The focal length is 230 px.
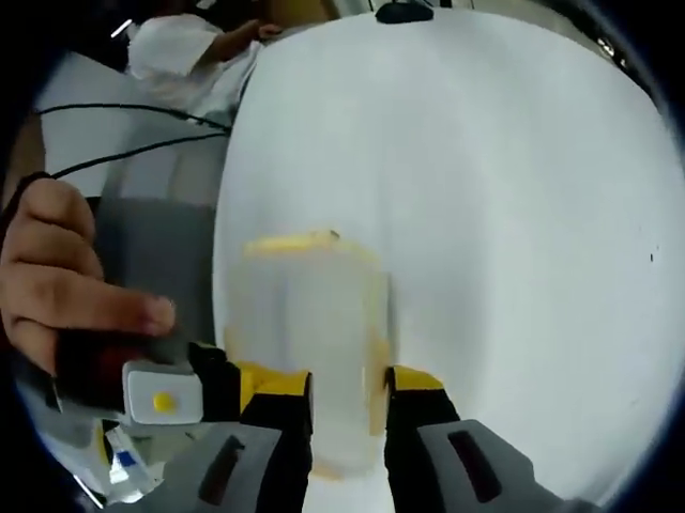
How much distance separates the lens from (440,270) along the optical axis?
17.3 cm

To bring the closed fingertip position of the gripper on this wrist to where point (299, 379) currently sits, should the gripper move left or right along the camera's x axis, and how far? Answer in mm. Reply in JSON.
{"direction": "left", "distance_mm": 33}

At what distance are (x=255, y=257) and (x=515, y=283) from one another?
0.837ft

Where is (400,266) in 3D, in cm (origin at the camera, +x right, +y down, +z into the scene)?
(4.6, 0.3, 18.4)

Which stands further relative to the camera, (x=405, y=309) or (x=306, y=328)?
(x=306, y=328)

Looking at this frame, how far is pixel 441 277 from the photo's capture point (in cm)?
17.2

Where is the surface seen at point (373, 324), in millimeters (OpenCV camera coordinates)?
(24, 52, 187)

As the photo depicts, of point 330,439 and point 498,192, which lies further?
point 330,439

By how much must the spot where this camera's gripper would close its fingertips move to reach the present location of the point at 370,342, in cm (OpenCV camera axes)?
(1.1, 1.4, 5.9)

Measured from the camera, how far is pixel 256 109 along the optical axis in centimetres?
26.2

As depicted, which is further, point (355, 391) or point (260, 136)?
point (260, 136)

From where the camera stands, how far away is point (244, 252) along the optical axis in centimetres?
24.0

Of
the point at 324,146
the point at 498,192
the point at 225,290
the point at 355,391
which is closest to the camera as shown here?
the point at 498,192

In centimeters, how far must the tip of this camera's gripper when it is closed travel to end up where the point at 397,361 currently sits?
6.7

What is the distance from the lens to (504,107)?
15.4 centimetres

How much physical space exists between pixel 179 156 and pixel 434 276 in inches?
14.38

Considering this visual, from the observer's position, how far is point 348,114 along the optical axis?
211 mm

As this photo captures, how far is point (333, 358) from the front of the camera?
0.646 ft

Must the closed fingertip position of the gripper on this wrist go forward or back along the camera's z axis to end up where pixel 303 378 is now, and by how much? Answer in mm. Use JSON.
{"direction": "back", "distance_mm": 31}

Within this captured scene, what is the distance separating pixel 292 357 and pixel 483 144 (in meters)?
0.281

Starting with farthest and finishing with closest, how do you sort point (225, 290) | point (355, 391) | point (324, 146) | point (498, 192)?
point (225, 290), point (324, 146), point (355, 391), point (498, 192)

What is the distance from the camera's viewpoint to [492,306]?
6.11 inches

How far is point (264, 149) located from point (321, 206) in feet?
0.401

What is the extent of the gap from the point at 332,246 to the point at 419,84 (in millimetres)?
209

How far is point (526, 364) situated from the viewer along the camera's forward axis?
0.137 m

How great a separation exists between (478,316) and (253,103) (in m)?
0.403

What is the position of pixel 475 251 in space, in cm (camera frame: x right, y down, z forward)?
(10.7, -0.9, 16.4)
